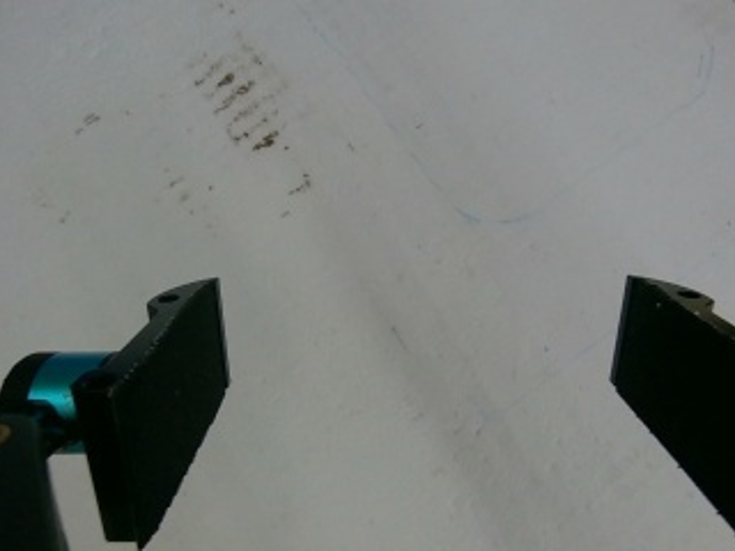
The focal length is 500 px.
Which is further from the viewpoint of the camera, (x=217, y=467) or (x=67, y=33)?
(x=67, y=33)

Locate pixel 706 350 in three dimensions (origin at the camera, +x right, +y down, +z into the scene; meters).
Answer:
(0.053, 0.012, 0.078)

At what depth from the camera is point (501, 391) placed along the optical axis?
0.818 ft

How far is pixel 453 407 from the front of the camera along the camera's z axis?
24.9 cm

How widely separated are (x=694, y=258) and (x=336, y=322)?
7.42 inches

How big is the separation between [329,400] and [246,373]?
0.045 meters

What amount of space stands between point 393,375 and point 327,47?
18.9cm

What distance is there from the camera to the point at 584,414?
24.6 cm

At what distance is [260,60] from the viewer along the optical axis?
0.286 metres

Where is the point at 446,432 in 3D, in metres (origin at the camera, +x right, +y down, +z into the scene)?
(0.039, 0.078, 0.247)

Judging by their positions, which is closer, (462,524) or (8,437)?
(8,437)

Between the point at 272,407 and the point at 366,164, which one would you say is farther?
the point at 366,164

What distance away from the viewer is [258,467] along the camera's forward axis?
24.7 cm

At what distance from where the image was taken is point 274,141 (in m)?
0.277

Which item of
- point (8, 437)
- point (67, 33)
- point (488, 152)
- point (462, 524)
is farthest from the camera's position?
point (67, 33)

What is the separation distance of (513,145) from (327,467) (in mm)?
194

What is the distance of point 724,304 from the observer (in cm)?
25.3

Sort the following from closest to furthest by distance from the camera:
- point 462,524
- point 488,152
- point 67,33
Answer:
point 462,524, point 488,152, point 67,33

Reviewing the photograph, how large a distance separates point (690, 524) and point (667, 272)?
12.2 centimetres

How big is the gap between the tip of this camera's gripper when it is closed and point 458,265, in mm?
154

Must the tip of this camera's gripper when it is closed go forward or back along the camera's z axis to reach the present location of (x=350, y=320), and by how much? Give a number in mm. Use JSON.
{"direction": "forward", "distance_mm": 146}

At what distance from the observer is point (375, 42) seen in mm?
286

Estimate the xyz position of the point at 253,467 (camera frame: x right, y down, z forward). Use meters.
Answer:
(-0.057, 0.095, 0.247)

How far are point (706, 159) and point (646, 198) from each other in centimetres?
4.0

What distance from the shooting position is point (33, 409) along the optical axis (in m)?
0.071

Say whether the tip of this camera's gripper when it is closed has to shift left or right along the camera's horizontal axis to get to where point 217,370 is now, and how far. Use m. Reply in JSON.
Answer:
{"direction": "left", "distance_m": 0.040}

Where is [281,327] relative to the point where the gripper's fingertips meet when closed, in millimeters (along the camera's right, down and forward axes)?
(-53, 20, 147)
